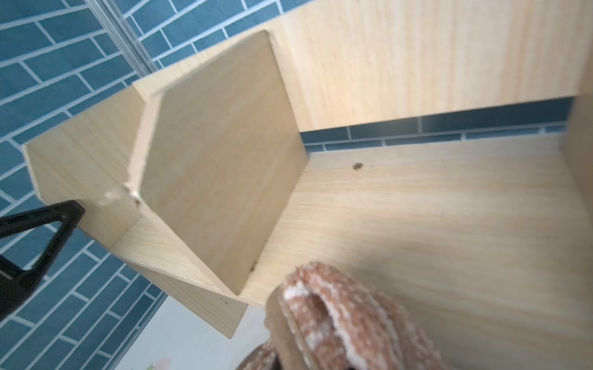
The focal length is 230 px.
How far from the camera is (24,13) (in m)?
0.394

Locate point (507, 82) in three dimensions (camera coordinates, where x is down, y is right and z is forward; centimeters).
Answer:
(-5.7, 12.7, 13.8)

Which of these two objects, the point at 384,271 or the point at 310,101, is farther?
the point at 310,101

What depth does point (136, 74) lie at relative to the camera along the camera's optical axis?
532 mm

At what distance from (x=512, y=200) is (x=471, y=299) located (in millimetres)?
67

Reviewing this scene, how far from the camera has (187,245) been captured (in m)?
0.118

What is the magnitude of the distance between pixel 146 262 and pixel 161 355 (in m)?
0.336

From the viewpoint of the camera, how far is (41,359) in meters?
0.407

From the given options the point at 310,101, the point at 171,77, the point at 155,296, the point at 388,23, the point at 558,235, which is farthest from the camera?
the point at 155,296

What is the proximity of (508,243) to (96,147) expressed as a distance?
13.53 inches

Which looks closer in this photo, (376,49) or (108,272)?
(376,49)

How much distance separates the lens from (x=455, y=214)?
0.462ft

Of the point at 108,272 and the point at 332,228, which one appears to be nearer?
the point at 332,228

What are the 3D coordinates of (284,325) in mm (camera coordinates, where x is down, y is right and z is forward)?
(37, -3, 63)

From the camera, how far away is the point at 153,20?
46.7 cm

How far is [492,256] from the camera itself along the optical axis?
4.59 inches

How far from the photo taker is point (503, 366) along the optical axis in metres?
0.086

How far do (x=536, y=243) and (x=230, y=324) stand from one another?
42.2cm

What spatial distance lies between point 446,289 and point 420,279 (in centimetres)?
1.2

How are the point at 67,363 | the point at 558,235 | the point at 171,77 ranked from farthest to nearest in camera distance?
the point at 67,363 → the point at 171,77 → the point at 558,235

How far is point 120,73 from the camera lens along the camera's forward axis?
1.663ft

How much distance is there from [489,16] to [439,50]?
0.081 ft

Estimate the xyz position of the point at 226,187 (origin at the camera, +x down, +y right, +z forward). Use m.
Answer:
(0.002, -0.043, 0.142)
